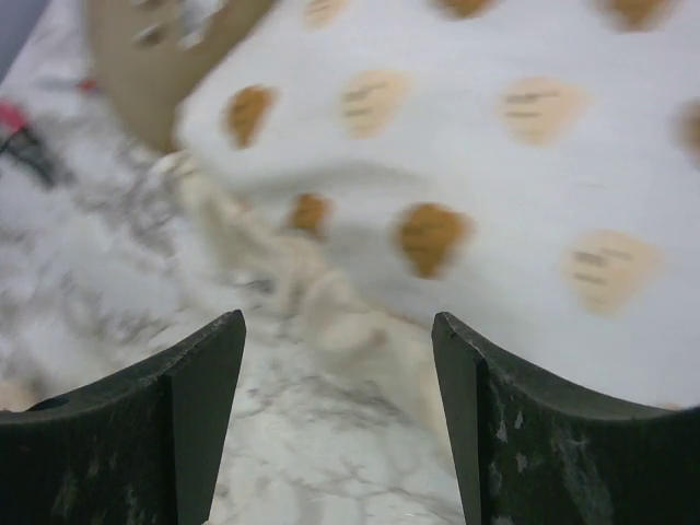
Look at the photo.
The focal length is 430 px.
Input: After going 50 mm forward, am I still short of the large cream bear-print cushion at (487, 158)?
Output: yep
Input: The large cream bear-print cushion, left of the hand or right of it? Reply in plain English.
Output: With respect to the fingers, the large cream bear-print cushion is located on the right.
